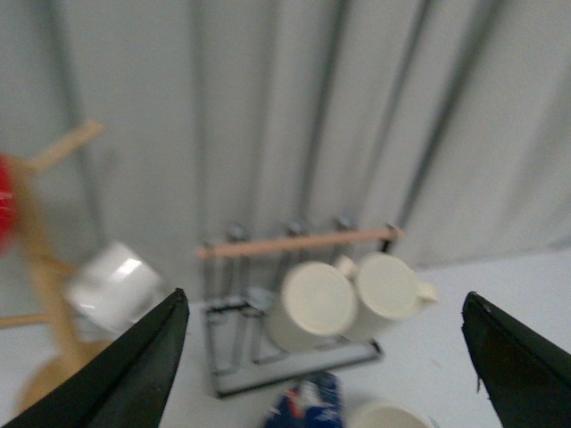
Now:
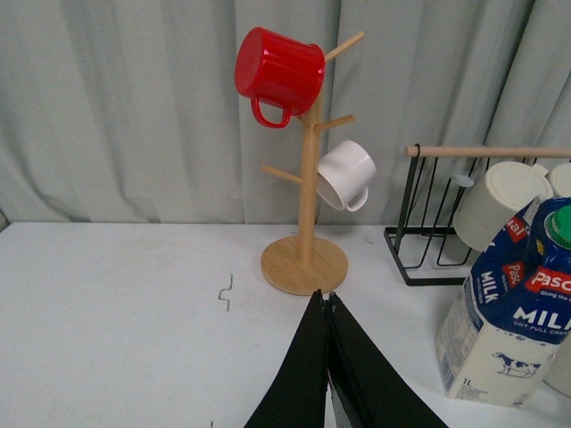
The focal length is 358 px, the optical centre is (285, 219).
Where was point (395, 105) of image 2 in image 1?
[183, 190]
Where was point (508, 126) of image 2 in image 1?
[324, 199]
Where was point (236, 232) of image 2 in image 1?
out of view
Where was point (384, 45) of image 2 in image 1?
[146, 125]
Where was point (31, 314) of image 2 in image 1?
out of view
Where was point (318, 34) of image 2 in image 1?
[42, 111]
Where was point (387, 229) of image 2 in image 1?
[206, 311]
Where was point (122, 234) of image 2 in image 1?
out of view
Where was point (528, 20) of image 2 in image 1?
[326, 97]
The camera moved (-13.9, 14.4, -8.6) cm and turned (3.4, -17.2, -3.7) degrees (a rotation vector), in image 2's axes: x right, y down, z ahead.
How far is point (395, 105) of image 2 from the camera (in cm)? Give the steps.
Match in image 1: (183, 190)
Lens distortion: small
Corrected for the turn = (183, 190) rotated by (-3.4, 17.2, 3.7) degrees = (295, 209)
Parallax in y = 209 - 105 = 104 px
Pixels from centre = 209 - 219 = -10 px
Depth = (focal length * move down - pixels from centre * move ahead) / parallax = (358 * 14.4 - (-10) * (-8.6)) / 104 = (5155.2 - 86) / 104 = 5069.2 / 104 = 48.7 cm
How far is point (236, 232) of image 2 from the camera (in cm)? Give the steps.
Match in image 1: out of view, so can't triangulate
Depth by eye ~ 60.1 cm
